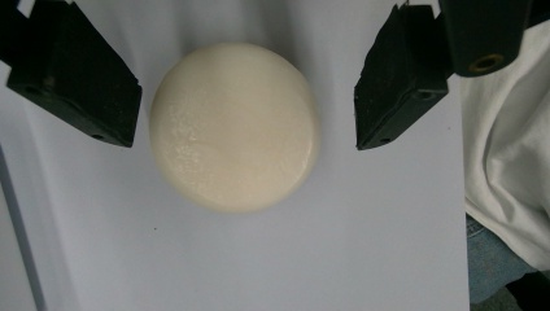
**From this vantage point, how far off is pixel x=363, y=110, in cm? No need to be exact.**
It's about 9 centimetres away.

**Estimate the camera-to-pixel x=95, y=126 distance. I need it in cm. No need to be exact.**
I'd estimate 7 centimetres.

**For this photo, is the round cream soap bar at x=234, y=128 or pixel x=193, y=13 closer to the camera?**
The round cream soap bar at x=234, y=128 sits closer.

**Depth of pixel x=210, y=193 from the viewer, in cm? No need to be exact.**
Approximately 10 centimetres.

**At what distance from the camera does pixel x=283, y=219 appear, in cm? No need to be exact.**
That's 14 centimetres.

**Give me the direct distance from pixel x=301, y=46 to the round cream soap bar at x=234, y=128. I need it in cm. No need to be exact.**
6 centimetres

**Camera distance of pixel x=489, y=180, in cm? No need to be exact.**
About 24 centimetres.

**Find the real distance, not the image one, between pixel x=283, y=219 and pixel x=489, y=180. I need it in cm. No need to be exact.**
The distance is about 21 centimetres.

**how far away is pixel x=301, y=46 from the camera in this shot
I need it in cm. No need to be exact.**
13 centimetres.

